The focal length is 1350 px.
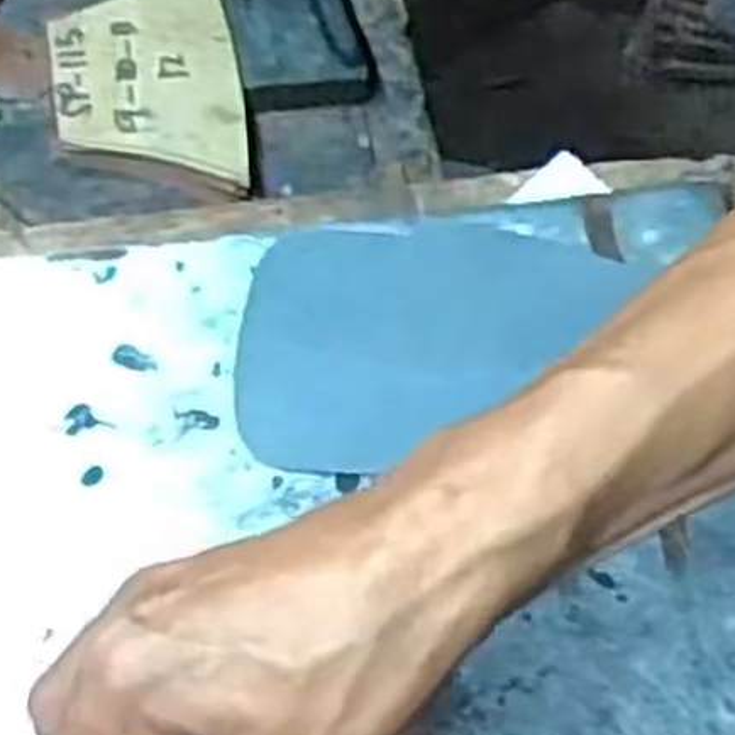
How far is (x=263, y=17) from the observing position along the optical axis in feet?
1.858

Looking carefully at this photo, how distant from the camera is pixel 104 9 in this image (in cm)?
56.2

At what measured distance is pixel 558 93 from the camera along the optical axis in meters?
1.813

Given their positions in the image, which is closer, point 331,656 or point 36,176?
point 331,656

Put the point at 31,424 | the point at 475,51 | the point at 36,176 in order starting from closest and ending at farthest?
the point at 31,424, the point at 36,176, the point at 475,51

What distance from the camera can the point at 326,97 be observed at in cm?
55.3

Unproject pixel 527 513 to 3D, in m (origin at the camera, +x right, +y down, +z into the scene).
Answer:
(0.036, 0.033, 0.301)

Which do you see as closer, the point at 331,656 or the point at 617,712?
the point at 331,656

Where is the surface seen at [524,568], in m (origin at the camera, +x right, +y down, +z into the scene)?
(0.035, 0.045, 0.303)

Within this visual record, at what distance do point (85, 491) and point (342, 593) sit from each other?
0.523 ft

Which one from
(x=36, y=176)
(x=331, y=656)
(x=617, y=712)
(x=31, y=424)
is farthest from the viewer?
(x=36, y=176)

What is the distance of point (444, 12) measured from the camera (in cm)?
181.4

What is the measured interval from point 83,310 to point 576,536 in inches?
8.96

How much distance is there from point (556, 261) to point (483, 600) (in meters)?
0.195

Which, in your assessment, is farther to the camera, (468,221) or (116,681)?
(468,221)

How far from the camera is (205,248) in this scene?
48.3cm

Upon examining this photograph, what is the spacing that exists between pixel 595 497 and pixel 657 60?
1.554 meters

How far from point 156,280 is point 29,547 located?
0.104m

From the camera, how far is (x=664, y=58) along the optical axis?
1.754 meters

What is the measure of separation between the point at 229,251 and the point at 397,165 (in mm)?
95

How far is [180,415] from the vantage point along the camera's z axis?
1.483 ft

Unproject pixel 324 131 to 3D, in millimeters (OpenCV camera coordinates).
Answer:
(-18, -97, 547)

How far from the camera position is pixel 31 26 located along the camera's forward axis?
575mm
